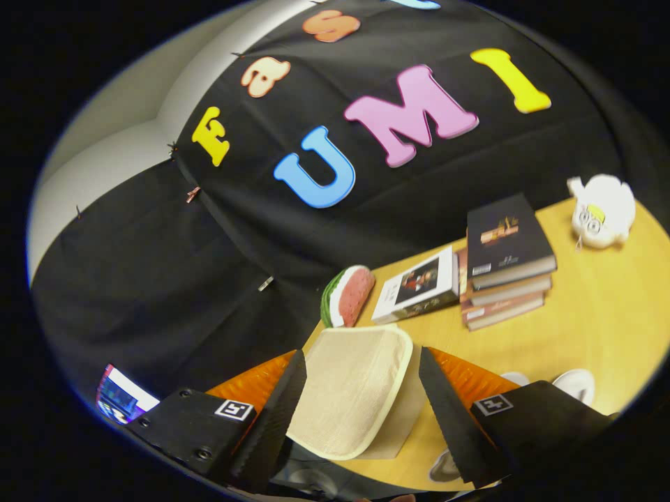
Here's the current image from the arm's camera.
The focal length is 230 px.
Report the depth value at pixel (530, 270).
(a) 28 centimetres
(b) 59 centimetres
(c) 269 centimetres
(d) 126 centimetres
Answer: (a) 28 centimetres
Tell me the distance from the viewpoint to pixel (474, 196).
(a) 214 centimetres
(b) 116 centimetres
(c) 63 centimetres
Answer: (c) 63 centimetres
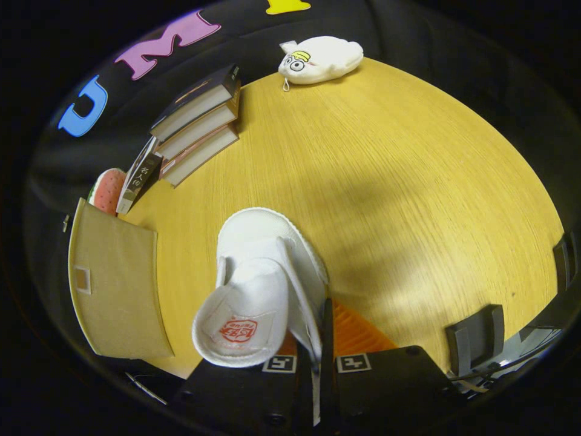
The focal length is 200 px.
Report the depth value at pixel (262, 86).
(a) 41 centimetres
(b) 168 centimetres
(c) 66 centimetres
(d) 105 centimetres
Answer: (a) 41 centimetres
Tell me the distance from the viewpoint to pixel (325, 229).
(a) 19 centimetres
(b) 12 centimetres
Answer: (a) 19 centimetres
